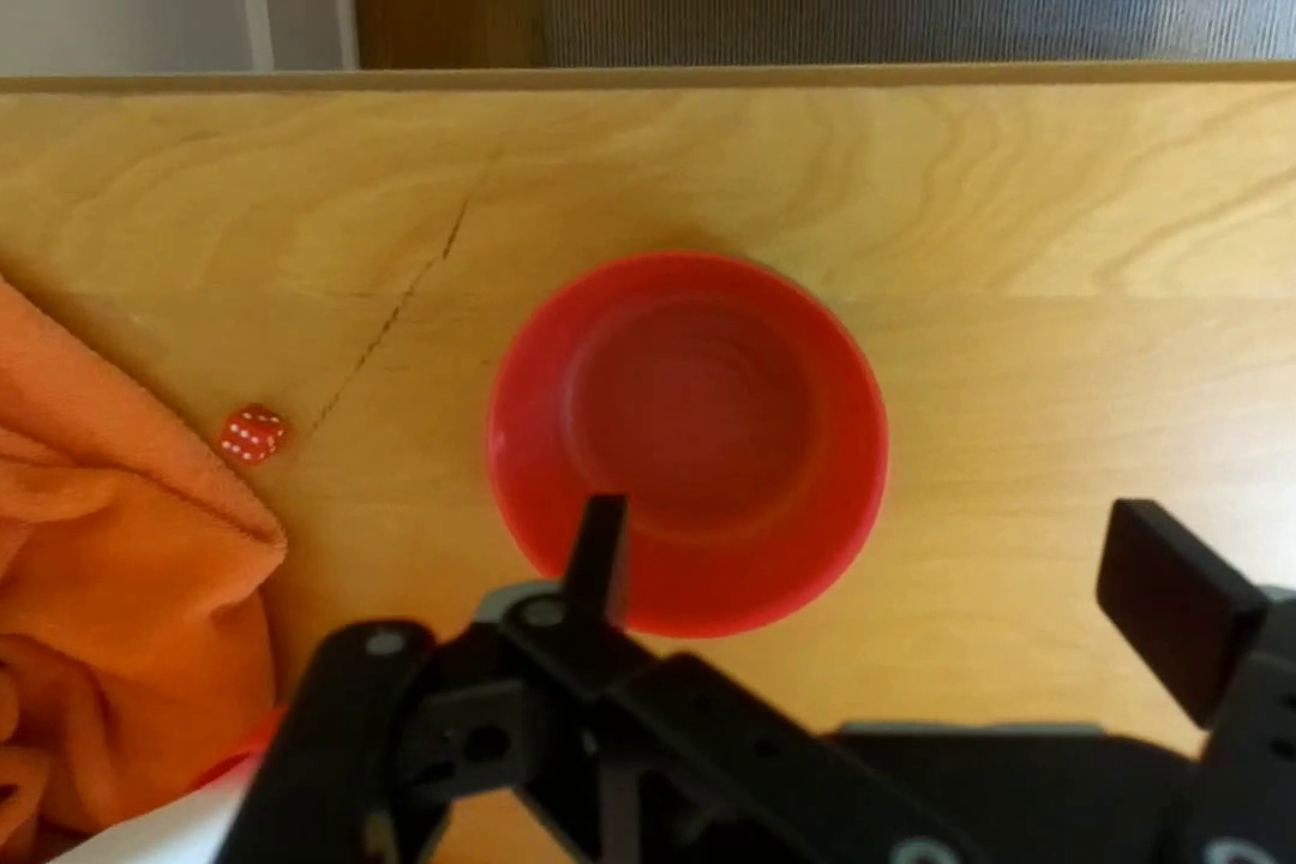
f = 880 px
the depth at the red die @ <253, 433>? In inches, please. 12 in
Is the red die @ <253, 433>'s width under 2 in? True or false? true
